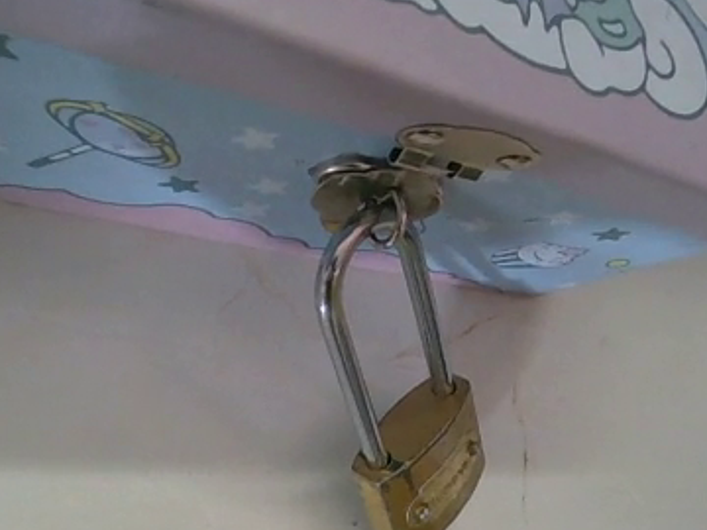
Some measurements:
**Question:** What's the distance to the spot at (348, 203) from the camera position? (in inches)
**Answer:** 4.8 inches

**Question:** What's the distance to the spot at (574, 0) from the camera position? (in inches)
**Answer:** 4.4 inches

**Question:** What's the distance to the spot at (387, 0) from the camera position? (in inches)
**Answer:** 3.6 inches

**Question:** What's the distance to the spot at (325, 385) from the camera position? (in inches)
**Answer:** 6.3 inches

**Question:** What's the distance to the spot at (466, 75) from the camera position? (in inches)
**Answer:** 3.8 inches

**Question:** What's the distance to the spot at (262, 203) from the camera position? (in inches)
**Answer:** 5.3 inches

